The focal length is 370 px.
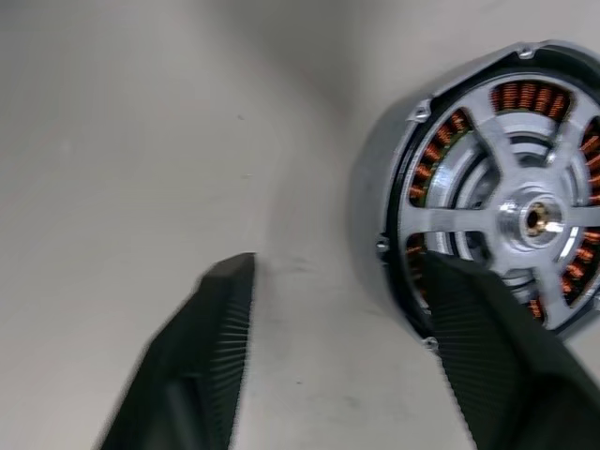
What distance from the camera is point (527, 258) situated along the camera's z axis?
109 millimetres

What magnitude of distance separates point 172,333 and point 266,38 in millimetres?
84

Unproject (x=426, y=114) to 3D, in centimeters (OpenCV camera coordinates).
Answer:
(3.3, -3.0, 9.7)

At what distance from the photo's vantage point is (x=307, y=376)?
0.11 meters

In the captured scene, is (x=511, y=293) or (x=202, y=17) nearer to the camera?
(x=511, y=293)

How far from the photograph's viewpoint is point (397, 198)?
0.328 feet

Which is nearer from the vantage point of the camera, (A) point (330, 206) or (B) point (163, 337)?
(B) point (163, 337)

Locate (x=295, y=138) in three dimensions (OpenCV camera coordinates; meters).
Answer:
(-0.001, -0.027, 0.112)

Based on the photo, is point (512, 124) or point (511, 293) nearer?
point (511, 293)

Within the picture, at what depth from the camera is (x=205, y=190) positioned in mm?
109

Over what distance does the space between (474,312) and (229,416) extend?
53 mm

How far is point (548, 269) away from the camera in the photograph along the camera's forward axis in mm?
112

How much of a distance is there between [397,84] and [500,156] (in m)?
0.04

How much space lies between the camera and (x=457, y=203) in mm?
106

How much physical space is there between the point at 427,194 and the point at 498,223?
2.4 centimetres

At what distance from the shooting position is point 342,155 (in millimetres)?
115

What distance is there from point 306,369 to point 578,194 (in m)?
0.10

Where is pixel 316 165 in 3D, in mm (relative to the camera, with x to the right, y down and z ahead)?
(5, -19, 115)

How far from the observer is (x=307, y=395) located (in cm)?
11.2

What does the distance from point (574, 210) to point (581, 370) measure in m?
0.07

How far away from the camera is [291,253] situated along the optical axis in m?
0.12
